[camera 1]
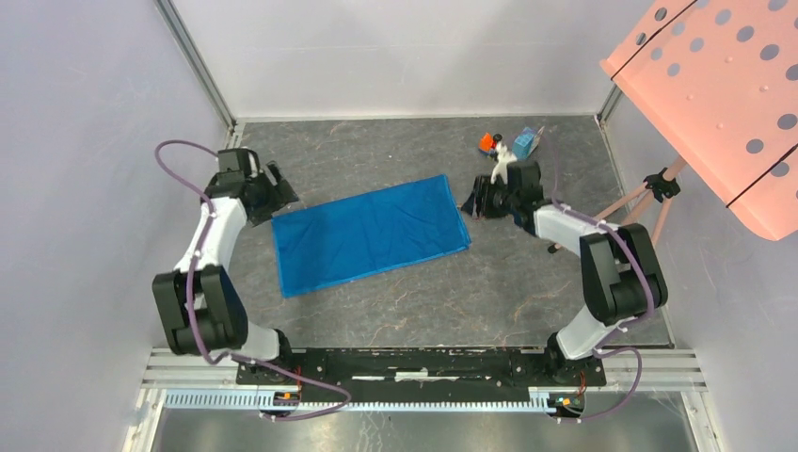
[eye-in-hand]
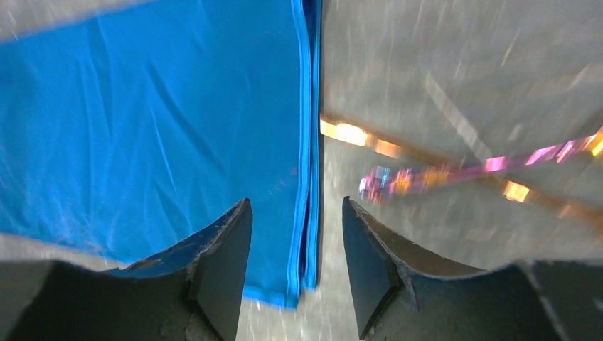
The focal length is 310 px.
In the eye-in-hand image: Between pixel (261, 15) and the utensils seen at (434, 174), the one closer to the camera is the utensils seen at (434, 174).
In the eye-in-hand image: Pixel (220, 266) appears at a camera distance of 3.4 in.
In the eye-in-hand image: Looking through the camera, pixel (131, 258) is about 11.5 in away.
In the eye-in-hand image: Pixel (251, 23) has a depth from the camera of 8.8 in.
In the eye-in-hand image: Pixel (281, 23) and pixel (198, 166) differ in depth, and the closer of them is pixel (281, 23).
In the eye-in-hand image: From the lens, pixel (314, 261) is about 8.3 in away.
